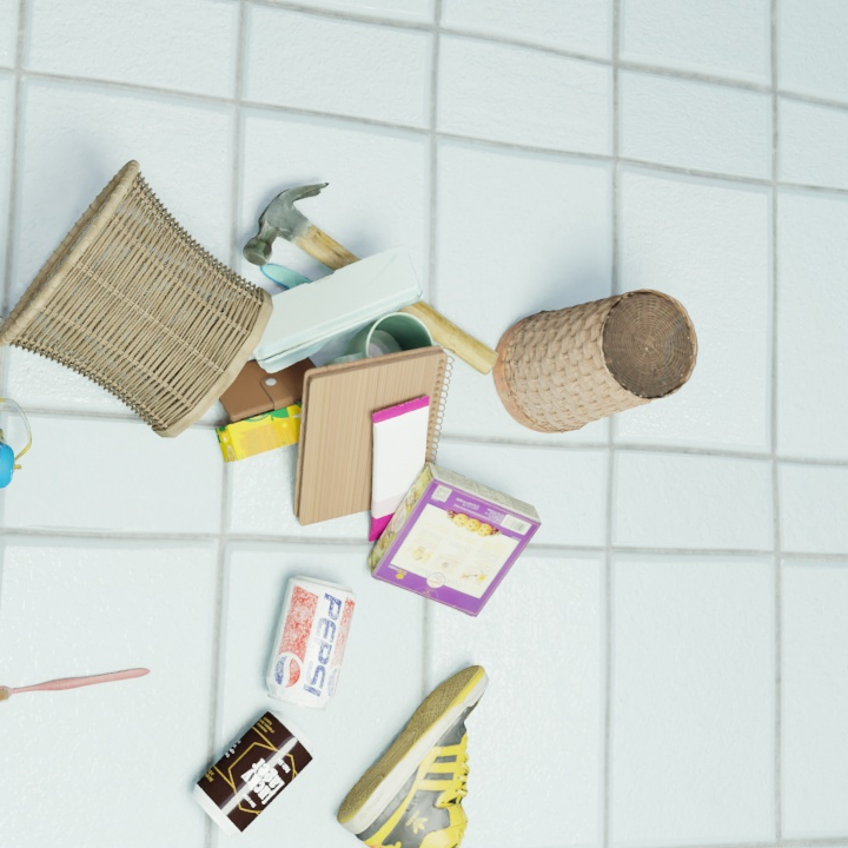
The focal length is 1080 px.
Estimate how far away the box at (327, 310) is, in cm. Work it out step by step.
Opposite edges: (251, 355), (419, 279)
True size ≈ 20.1 cm
Size in the image = √((419 - 251)² + (355 - 279)²) = 184 px
Depth = focal length × true size / size in the image = 1080 × 20.1 / 184 = 118.0 cm
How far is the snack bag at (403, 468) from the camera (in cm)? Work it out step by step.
Opposite edges: (380, 409), (377, 539)
True size ≈ 14.5 cm
Size in the image = √((380 - 377)² + (539 - 409)²) = 130 px
Depth = focal length × true size / size in the image = 1080 × 14.5 / 130 = 120.5 cm
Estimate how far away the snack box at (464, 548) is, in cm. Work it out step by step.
Opposite edges: (392, 516), (510, 567)
True size ≈ 14.7 cm
Size in the image = √((510 - 392)² + (567 - 516)²) = 129 px
Depth = focal length × true size / size in the image = 1080 × 14.7 / 129 = 123.1 cm
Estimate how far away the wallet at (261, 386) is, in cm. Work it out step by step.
Opposite edges: (223, 393), (314, 366)
True size ≈ 10.6 cm
Size in the image = √((314 - 223)² + (393 - 366)²) = 95 px
Depth = focal length × true size / size in the image = 1080 × 10.6 / 95 = 120.5 cm
